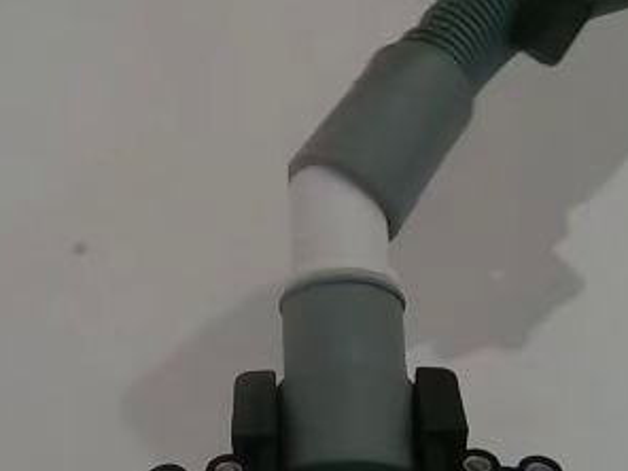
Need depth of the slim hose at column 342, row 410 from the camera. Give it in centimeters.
14.6 cm

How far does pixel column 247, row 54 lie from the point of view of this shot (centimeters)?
37.6 cm

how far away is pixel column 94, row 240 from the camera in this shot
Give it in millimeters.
355 mm

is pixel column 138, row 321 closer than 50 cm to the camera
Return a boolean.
true

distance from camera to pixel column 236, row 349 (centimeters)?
30.9 cm

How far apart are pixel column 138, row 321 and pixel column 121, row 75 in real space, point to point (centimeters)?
12.5 cm

